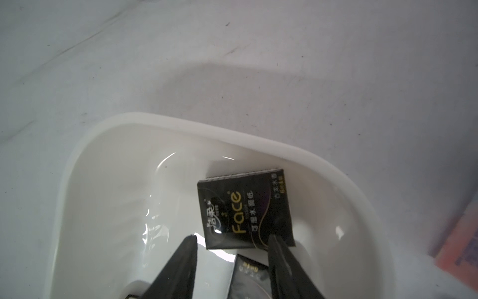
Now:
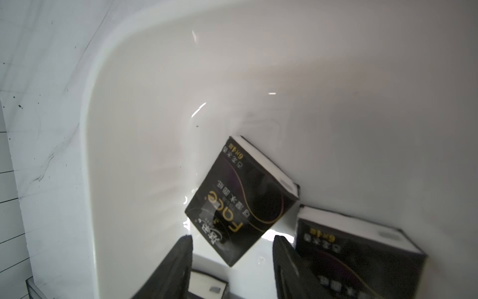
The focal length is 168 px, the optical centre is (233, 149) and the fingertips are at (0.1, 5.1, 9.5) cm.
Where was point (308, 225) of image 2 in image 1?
[242, 259]
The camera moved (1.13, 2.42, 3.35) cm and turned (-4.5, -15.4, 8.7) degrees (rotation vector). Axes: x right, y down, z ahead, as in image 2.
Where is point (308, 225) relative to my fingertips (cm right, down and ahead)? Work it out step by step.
Match in image 1: (242, 259)
Lens distortion: small, but non-square pixels can throw off triangulation
Estimated depth ≈ 8.2 cm
Right of the camera ≈ 3.6 cm
Down from the camera ≈ 3.4 cm
Offset = (right, down, depth) - fingertips = (3.6, 3.4, 8.2) - (0.1, 5.1, 9.5) = (3.5, -1.7, -1.3) cm
Between the fingers? no
